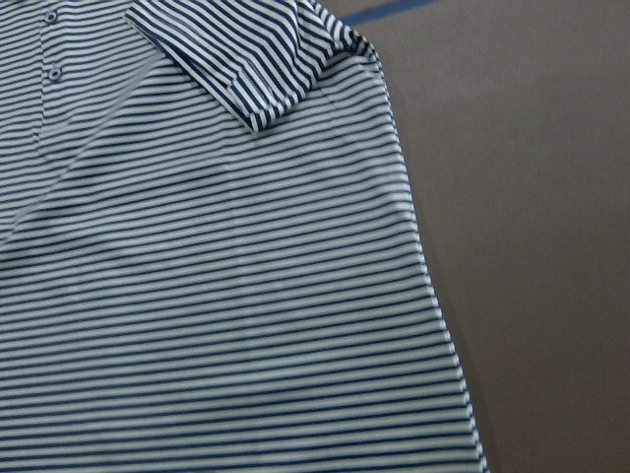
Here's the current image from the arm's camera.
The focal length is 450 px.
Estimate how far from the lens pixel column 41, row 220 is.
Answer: 12.6 inches
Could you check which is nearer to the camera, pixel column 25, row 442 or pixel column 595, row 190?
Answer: pixel column 595, row 190
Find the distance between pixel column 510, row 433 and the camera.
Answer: 9.0 inches
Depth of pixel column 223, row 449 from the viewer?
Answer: 10.1 inches
